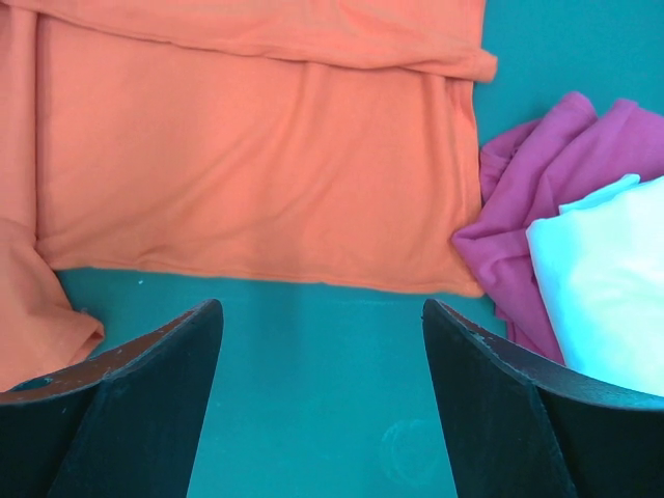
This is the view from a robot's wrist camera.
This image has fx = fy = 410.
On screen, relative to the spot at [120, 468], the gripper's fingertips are higher.
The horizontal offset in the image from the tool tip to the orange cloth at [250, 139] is 6.0 cm left.
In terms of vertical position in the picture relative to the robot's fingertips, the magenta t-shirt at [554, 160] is further up.
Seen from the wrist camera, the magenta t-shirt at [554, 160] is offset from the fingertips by 17.2 cm right.
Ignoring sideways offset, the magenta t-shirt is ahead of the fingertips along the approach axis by 16.8 cm.
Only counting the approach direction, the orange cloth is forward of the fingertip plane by 19.4 cm.
